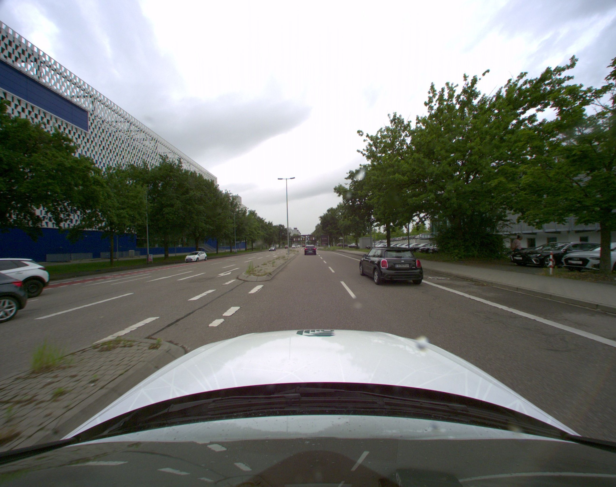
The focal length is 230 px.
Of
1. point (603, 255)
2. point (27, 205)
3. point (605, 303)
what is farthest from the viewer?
point (27, 205)

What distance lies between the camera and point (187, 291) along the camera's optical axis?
8352 mm

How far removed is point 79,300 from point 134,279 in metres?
6.03

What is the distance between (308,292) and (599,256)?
35.5 feet

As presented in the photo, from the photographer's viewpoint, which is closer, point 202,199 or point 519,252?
point 519,252

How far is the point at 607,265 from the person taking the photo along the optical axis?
831cm

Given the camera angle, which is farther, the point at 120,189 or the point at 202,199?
the point at 202,199

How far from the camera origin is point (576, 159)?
7.10 m

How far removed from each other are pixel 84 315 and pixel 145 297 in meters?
1.80

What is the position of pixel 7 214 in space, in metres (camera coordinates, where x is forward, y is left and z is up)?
(16.26, 21.49, 1.95)

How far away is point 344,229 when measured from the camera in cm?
4883

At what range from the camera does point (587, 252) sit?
1036 centimetres

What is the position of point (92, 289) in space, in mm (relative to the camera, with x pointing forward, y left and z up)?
(10567, 10082, -2116)

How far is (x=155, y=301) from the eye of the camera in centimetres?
685

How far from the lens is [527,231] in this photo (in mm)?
28591

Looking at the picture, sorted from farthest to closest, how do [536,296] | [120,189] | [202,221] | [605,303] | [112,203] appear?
[202,221]
[120,189]
[112,203]
[536,296]
[605,303]

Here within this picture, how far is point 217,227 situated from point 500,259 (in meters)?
44.2

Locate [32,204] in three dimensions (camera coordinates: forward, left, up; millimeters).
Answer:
(18561, 22521, 2981)

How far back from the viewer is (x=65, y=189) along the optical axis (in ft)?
56.7

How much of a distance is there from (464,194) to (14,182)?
32.1 metres

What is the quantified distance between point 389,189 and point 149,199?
34395 millimetres

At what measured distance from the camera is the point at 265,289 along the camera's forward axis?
7.91 metres

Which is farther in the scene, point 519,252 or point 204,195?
point 204,195
